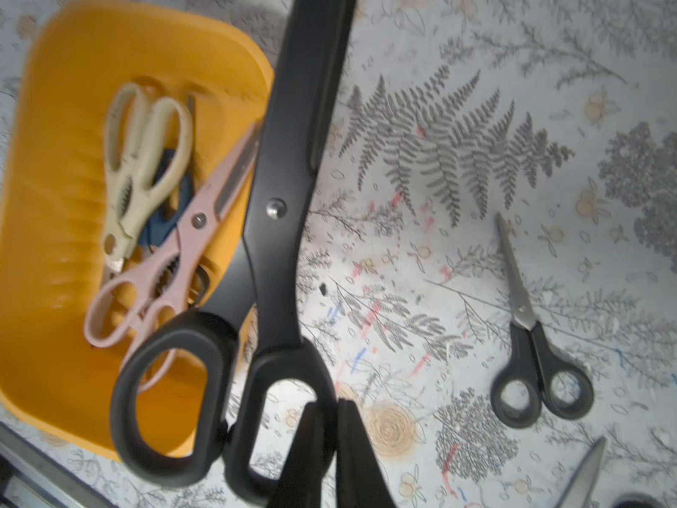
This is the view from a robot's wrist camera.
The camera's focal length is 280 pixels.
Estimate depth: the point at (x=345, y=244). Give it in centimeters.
21.3
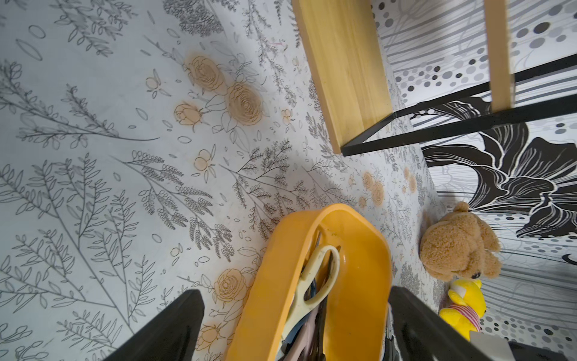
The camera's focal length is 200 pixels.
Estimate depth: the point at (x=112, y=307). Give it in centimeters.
13.1
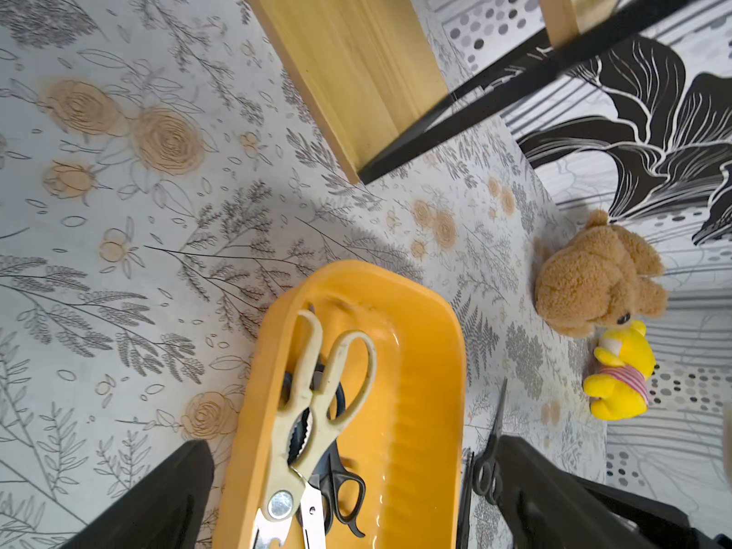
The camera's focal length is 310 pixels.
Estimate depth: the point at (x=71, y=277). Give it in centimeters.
14.8
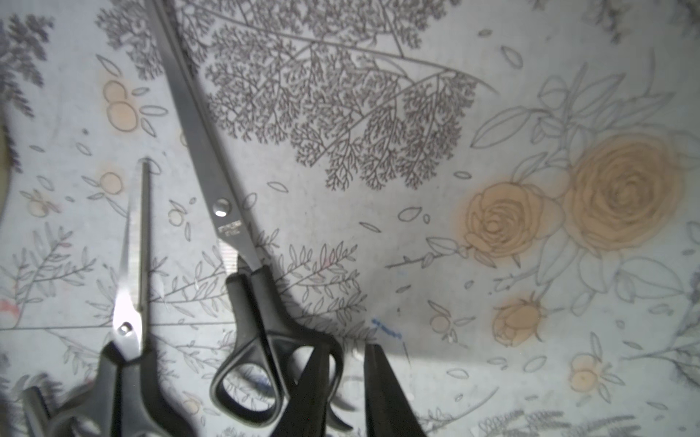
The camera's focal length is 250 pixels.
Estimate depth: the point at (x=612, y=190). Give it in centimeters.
8.5
